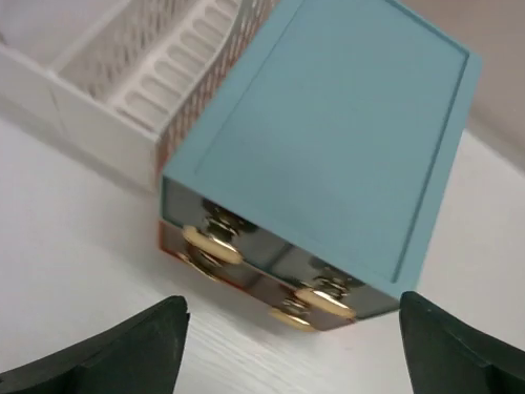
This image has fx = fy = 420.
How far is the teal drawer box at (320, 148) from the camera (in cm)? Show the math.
True size ≈ 15.7 cm
Endpoints: (218, 88), (436, 218)
Size in the image = sqrt((436 - 218)^2 + (218 - 88)^2) = 254 px
Depth = focal length * true size / size in the image = 420 * 15.7 / 254 = 26.0 cm
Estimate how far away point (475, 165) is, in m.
0.505
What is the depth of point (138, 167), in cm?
32.8
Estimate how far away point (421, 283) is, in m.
0.429
